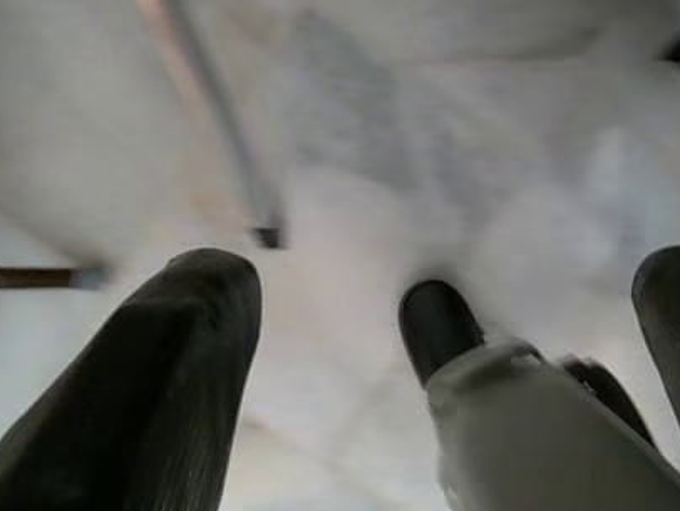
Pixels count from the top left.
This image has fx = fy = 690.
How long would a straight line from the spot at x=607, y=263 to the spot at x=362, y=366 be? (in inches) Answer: 9.7in
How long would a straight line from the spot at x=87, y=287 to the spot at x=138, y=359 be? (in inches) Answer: 25.0in
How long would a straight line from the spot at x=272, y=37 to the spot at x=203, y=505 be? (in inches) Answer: 23.7in
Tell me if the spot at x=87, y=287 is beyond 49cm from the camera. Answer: yes
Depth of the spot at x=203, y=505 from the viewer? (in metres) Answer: 0.076m
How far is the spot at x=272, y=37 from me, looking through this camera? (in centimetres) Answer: 63.1cm
